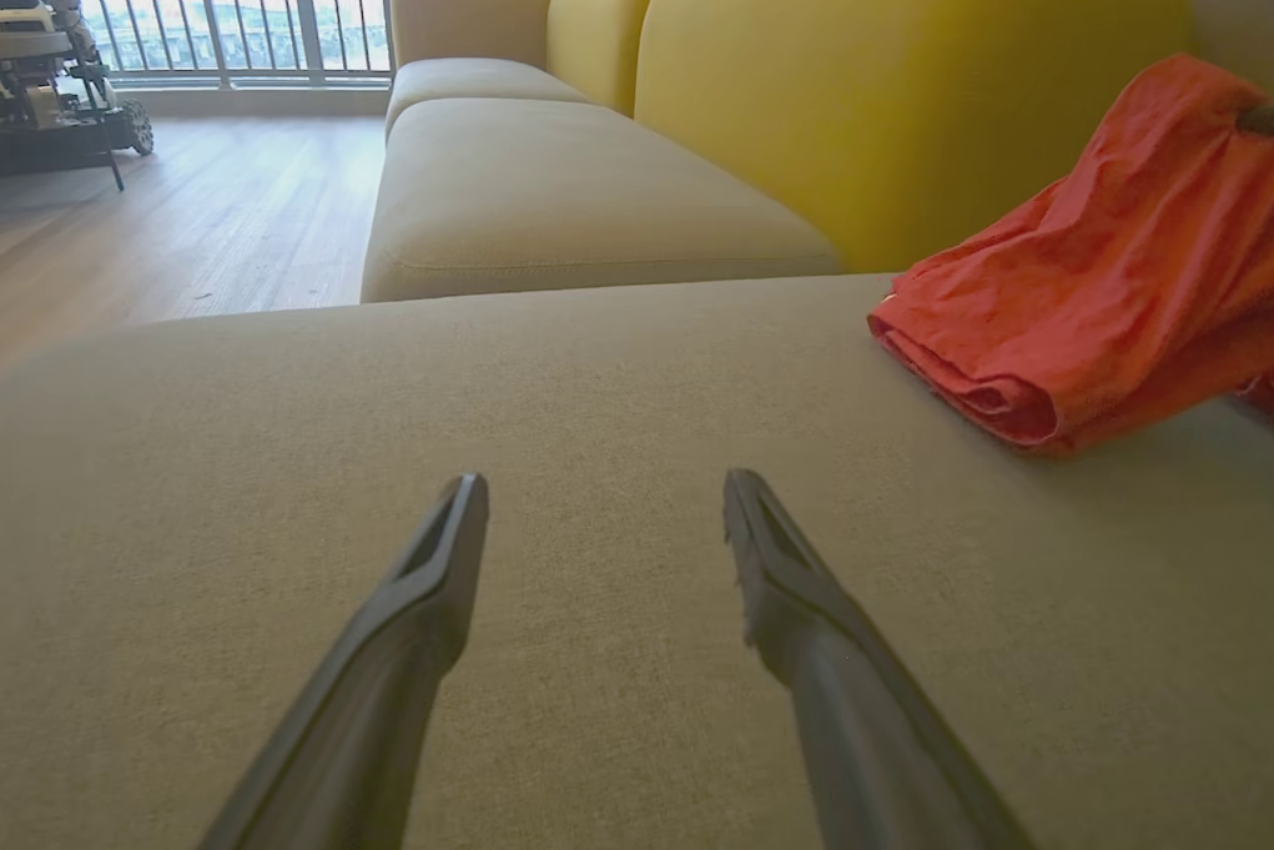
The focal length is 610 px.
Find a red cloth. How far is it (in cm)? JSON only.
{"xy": [1192, 258], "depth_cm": 28.1}
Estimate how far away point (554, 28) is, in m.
2.31
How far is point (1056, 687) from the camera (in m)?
0.21
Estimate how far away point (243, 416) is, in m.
0.31
